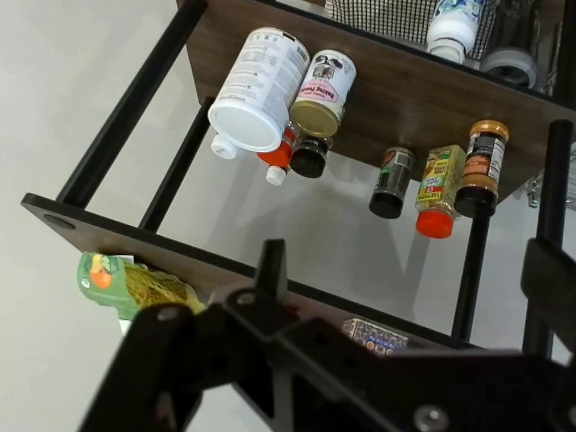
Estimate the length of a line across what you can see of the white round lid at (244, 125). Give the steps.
Actual size ≈ 10.3 cm
Edges: (209, 117), (281, 134)
Size in pixels = sqrt((281 - 209)^2 + (134 - 117)^2) = 74 px
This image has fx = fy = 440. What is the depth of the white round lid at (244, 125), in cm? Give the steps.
Distance from the camera = focal length * actual size / size in pixels = 440 * 10.3 / 74 = 61.2 cm
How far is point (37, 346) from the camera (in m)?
0.79
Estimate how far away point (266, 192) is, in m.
0.95
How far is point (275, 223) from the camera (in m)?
0.93
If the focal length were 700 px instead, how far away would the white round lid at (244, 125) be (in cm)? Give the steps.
Distance from the camera = focal length * actual size / size in pixels = 700 * 10.3 / 74 = 97.4 cm
